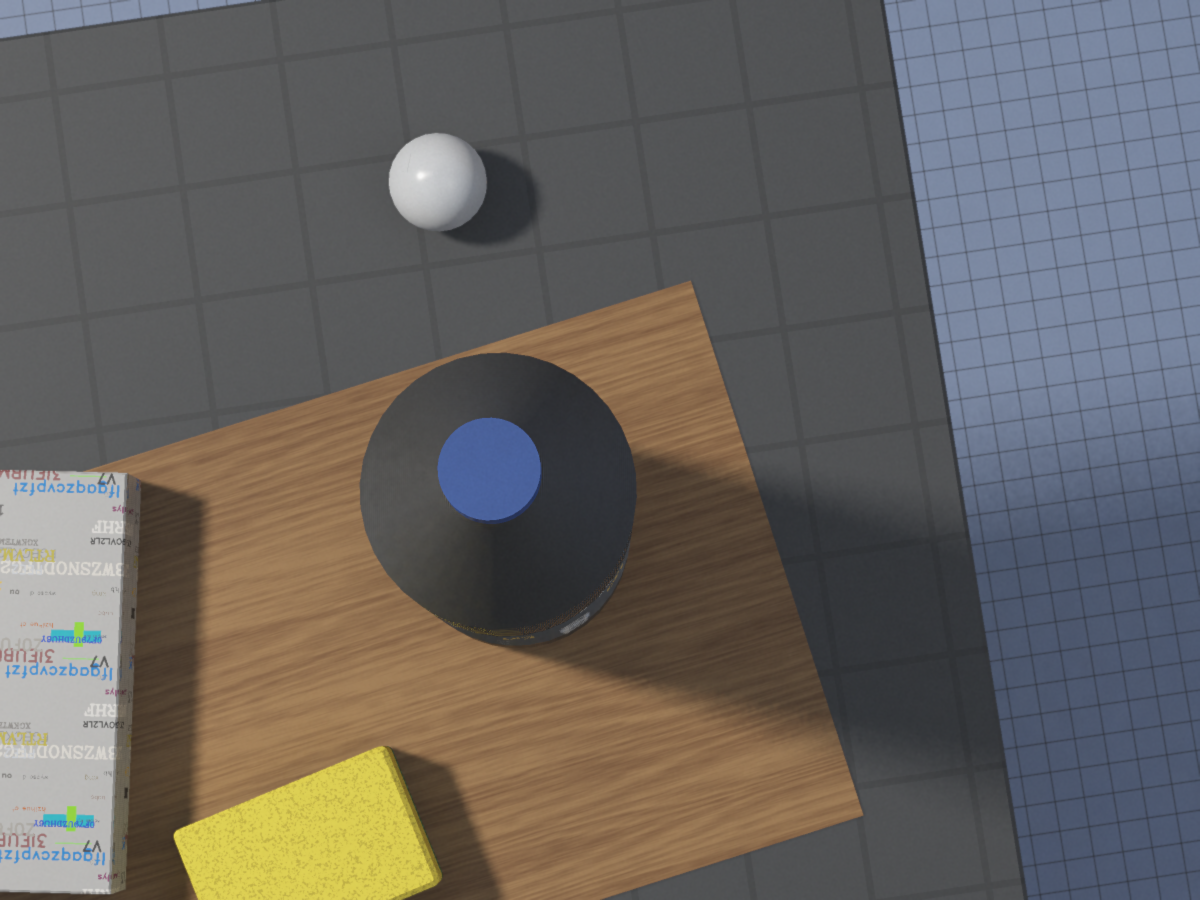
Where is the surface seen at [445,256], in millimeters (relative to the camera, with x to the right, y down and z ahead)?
(-62, -77, 1189)

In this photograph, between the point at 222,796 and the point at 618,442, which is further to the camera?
the point at 222,796

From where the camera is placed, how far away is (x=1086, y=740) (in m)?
2.06

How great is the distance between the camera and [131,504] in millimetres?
1156

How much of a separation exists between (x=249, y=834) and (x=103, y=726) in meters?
0.07

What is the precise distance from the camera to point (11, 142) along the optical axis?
1.19m

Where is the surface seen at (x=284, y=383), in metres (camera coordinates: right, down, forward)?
(-0.125, -0.026, 1.184)

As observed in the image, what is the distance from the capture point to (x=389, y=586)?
3.858 ft

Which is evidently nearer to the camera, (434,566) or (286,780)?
(434,566)

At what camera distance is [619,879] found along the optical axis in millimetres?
1166

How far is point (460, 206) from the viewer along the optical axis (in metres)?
1.16

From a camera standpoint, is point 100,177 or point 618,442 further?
point 100,177

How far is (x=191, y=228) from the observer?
3.903 ft

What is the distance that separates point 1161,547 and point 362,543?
1014 millimetres

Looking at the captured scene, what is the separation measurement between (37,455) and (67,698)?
0.344 feet

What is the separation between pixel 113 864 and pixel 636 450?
0.26 m

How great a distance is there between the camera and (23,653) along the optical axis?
44.77 inches
